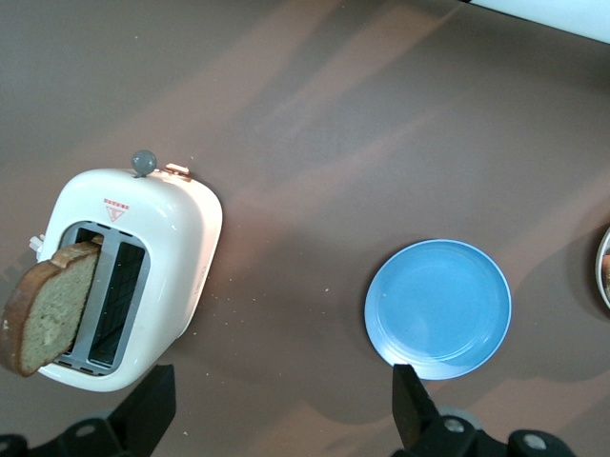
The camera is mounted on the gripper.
**Question:** How far from point (498, 388) is point (186, 411) in inches? Number only.
**Answer:** 18.3

**Question:** Find the distance between point (579, 307) and the camera. I need it in inches. Number only.
**Answer:** 20.7

**Question:** 29 inches: is point (498, 388) farther than that from the camera? (Y/N)
**Answer:** N

**Question:** Compute the depth of point (186, 411) in camera coordinates. I need it in inches. Number only.
**Answer:** 21.6

**Question:** camera to point (317, 420) distance pls
I need it in inches. Number only.
**Answer:** 21.7

